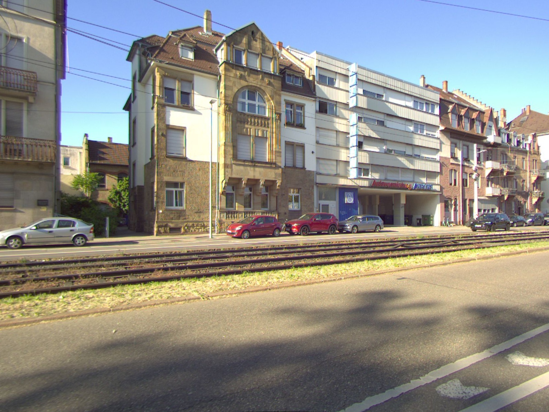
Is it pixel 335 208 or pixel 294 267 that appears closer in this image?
pixel 294 267

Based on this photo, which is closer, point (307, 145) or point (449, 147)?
point (307, 145)

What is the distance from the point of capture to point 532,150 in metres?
56.1

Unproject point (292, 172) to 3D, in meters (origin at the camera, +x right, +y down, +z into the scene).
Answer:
(1.57, -2.91, 30.15)

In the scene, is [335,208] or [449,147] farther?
[449,147]

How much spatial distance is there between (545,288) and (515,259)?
4.01 meters

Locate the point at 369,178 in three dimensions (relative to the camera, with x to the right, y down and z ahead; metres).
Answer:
(9.97, -2.74, 35.22)

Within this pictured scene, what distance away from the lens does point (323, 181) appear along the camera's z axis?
104ft

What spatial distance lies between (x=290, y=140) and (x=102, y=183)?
27.8m

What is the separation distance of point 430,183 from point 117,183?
39791 mm

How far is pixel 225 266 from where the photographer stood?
9.19m

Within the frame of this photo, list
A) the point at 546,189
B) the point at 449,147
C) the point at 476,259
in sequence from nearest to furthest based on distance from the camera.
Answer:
1. the point at 476,259
2. the point at 449,147
3. the point at 546,189

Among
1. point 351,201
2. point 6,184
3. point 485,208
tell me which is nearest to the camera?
point 6,184

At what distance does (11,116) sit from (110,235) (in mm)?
8487

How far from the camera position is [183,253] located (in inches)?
476

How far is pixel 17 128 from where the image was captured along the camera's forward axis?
65.9ft

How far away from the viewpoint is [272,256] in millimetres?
10625

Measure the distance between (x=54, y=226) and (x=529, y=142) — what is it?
2635 inches

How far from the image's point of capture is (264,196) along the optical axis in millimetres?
29684

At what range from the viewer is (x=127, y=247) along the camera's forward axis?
13957 mm

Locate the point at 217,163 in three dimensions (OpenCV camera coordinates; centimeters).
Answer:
(-442, -313, 2631)

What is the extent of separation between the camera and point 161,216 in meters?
24.1

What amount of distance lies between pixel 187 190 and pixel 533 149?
59.6 meters
